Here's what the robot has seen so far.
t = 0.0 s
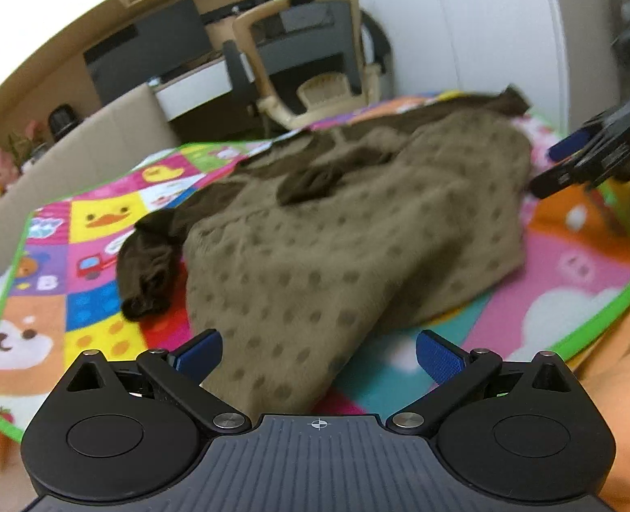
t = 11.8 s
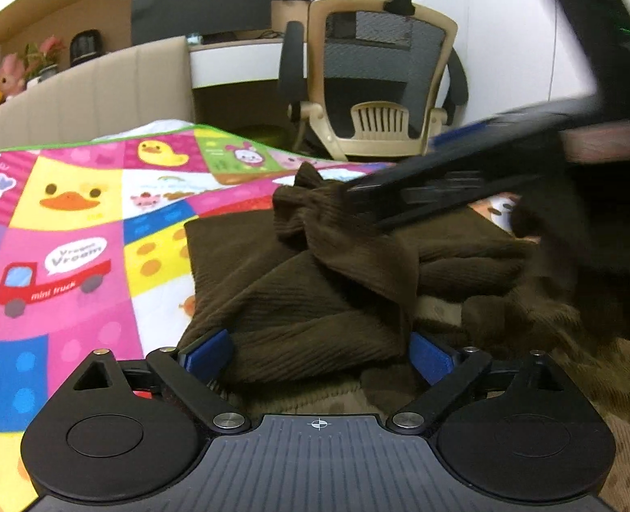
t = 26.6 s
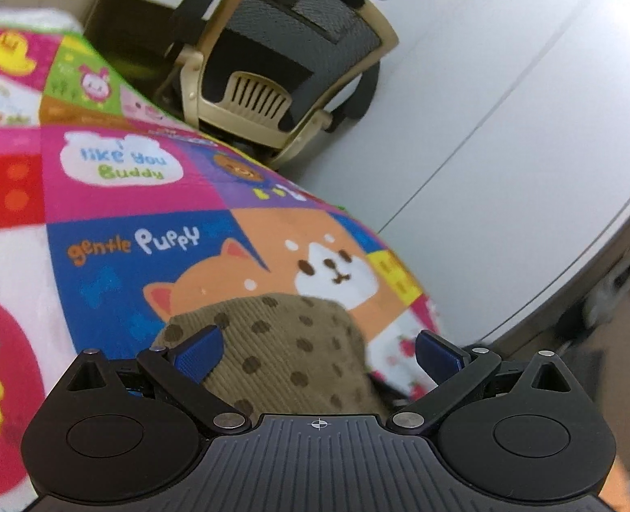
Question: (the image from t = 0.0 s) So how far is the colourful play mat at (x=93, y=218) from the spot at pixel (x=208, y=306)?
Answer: Roughly 51.3 cm.

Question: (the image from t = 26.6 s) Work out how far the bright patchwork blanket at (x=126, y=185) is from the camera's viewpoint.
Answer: I'd estimate 22.8 cm.

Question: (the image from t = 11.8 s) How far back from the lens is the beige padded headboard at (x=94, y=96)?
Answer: Roughly 78.3 cm from the viewpoint.

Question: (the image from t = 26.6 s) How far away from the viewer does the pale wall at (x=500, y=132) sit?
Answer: I'd say 54.7 cm.

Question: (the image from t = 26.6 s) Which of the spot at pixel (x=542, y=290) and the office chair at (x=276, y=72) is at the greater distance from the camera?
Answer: The office chair at (x=276, y=72) sits farther back.

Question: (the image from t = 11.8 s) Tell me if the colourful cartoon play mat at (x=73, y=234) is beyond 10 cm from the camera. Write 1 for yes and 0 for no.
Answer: 1

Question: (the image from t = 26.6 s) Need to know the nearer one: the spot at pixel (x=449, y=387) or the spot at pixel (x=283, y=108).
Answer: The spot at pixel (x=449, y=387), I think.

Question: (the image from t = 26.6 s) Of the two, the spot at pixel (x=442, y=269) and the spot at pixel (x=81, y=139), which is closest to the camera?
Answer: That would be the spot at pixel (x=81, y=139).

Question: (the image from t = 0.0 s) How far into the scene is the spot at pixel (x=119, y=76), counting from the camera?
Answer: It's about 115.9 cm away.

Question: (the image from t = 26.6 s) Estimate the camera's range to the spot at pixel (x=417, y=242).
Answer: It's about 70.2 cm away.

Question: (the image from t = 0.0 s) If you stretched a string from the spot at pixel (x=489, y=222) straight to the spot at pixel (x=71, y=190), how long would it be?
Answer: Around 148.4 cm, point to point.

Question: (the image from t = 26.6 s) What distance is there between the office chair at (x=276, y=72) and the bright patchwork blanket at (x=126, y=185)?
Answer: Roughly 64.9 cm in a straight line.

